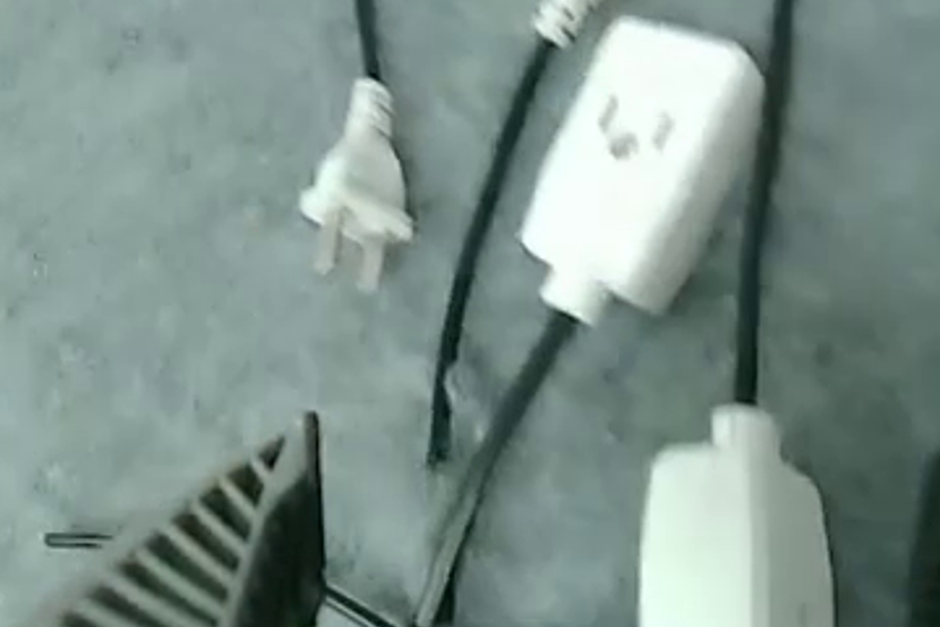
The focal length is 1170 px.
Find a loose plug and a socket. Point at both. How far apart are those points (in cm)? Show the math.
Loose plug: at (356, 178), depth ≈ 26.3 cm
Socket: at (641, 165), depth ≈ 21.8 cm
Gap in the image plane ≈ 5.6 cm
Depth gap = 26.3 - 21.8 = 4.5 cm
Distance = √(gap in the image plane² + depth gap²) = √(5.6² + 4.5²) = 7.2 cm
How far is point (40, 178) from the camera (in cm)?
35.9
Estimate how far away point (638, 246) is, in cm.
21.5
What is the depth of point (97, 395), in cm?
30.7
